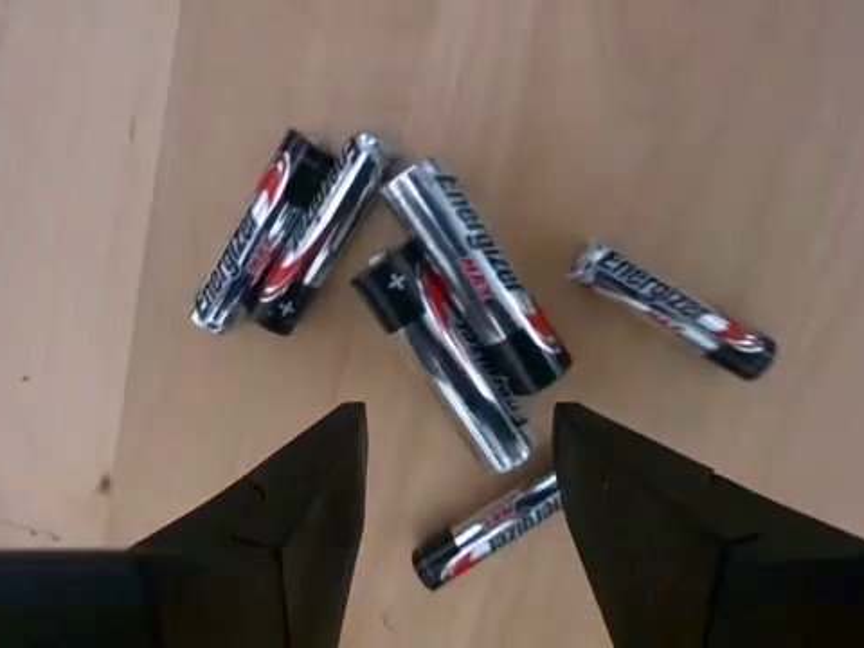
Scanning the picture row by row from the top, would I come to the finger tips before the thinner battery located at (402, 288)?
No.
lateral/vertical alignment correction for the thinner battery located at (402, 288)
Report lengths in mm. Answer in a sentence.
Correction is 13 millimetres left and 25 millimetres up.
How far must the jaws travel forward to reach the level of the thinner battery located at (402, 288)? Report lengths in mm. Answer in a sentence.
I'd say 8 millimetres.
